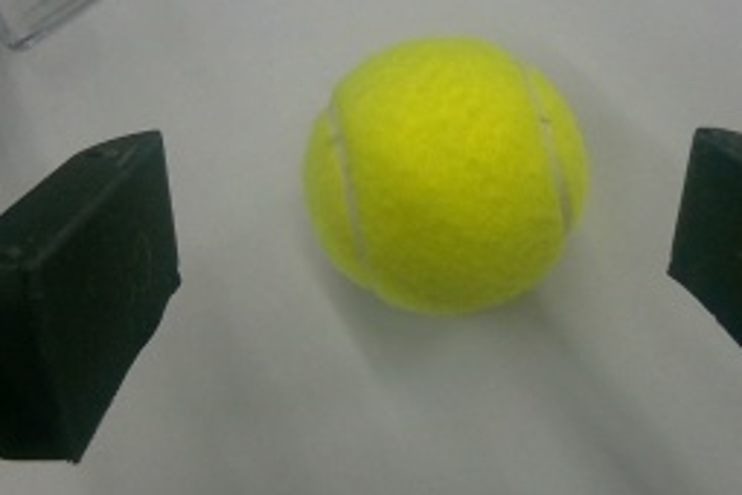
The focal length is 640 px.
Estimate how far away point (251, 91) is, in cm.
22.5
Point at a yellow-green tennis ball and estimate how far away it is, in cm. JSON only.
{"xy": [446, 155], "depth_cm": 12.4}
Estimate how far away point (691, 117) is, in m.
0.18
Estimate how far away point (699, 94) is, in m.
0.19
